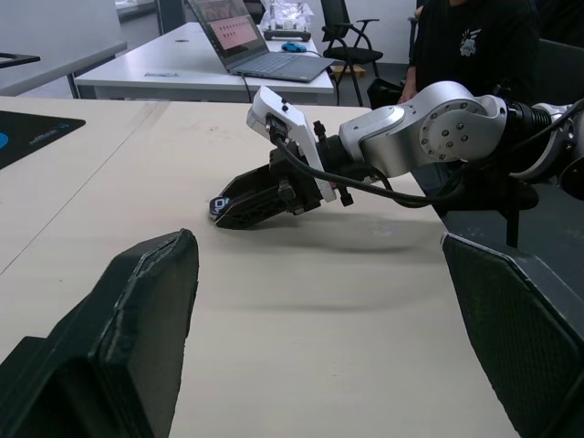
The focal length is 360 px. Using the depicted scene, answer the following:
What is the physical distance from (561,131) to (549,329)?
12.58 inches

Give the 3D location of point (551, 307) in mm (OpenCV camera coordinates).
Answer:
(46, 15, 62)

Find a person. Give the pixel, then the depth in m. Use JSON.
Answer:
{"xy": [466, 41], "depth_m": 0.982}

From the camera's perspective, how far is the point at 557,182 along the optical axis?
1.051ft

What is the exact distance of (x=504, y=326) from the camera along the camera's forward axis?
73 millimetres

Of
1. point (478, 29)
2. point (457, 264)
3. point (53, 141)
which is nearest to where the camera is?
point (457, 264)

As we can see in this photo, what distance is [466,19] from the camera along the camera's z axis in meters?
0.981

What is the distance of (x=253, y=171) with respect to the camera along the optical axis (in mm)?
365

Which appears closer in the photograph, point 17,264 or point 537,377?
point 537,377

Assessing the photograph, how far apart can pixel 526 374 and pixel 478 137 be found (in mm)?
292

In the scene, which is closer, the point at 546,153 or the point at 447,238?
the point at 447,238

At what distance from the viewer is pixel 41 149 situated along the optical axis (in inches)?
20.60

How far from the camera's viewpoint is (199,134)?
0.576m

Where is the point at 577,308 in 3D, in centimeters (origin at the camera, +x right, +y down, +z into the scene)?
(5.0, 1.5, 6.1)

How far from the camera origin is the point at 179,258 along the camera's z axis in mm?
83

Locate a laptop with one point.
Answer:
(246, 41)

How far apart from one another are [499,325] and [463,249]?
2.1 cm

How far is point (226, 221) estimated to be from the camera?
364 millimetres

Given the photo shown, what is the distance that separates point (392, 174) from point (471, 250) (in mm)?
269
